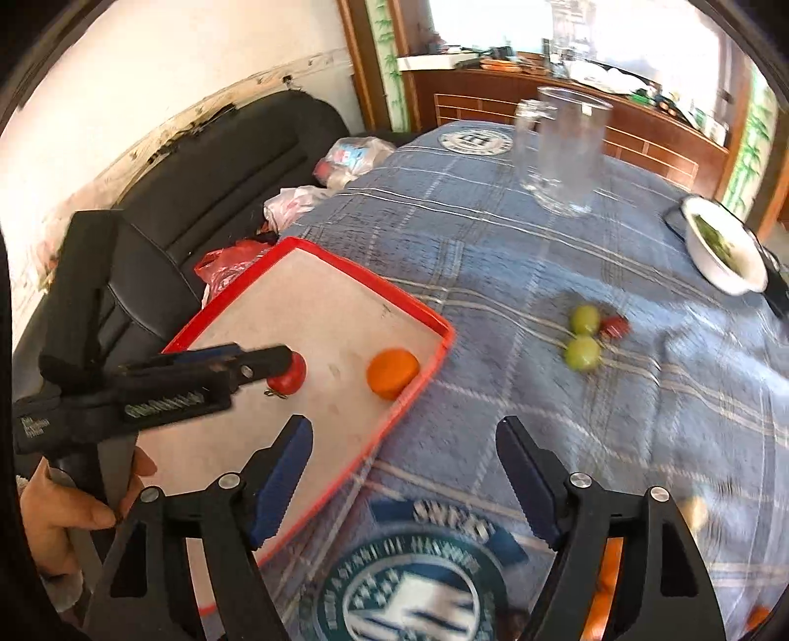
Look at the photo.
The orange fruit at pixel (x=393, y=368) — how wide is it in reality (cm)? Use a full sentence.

A gripper closing on the orange fruit at pixel (x=393, y=368) needs an opening of about 3.5cm.

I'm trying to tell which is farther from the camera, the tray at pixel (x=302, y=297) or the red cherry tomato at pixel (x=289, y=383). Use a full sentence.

Depth comparison of the tray at pixel (x=302, y=297) and the red cherry tomato at pixel (x=289, y=383): the farther is the tray.

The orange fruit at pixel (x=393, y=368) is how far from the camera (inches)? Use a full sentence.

The camera is separated from the orange fruit at pixel (x=393, y=368) by 7.6in.

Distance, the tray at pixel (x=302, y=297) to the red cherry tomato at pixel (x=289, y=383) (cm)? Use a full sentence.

The distance separating the tray at pixel (x=302, y=297) and the red cherry tomato at pixel (x=289, y=383) is roughly 9.9cm.

